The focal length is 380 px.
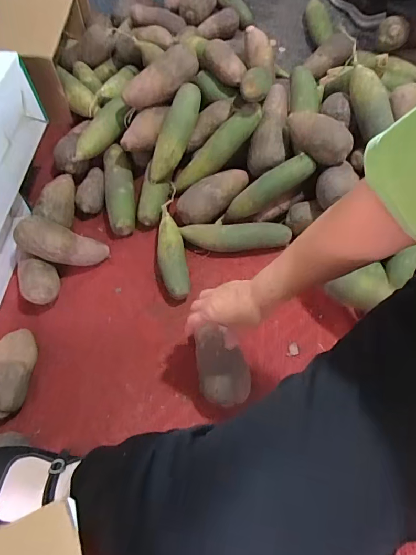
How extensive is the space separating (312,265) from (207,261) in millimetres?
372

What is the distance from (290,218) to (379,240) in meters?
0.412

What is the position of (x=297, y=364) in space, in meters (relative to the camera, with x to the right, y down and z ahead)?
(0.155, 0.151, 0.651)

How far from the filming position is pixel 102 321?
71.2cm

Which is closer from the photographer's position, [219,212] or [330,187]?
[330,187]

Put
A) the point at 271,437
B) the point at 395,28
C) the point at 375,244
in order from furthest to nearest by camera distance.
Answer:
the point at 395,28
the point at 375,244
the point at 271,437

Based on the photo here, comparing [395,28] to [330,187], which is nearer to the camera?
[330,187]

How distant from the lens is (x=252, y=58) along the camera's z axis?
2.925 ft

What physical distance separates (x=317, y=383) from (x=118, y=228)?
1.871 feet

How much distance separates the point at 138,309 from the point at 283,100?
1.703 ft

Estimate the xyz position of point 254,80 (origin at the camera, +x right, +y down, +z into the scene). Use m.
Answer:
(0.087, -0.366, 0.695)

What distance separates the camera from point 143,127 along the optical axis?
76.4cm

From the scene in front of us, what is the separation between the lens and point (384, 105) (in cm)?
66.6

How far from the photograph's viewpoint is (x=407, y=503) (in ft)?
0.834

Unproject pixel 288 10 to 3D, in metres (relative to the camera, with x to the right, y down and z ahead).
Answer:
(0.238, -0.783, 1.096)

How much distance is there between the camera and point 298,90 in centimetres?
75.9

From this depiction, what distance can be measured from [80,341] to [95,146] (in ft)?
1.294

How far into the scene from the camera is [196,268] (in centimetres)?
74.4

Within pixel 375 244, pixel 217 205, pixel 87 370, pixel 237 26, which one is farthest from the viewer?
pixel 237 26

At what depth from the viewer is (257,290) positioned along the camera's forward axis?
44.5cm

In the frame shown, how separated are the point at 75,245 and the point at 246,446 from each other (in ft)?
1.834

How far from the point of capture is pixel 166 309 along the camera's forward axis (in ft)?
2.332

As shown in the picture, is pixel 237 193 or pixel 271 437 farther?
pixel 237 193
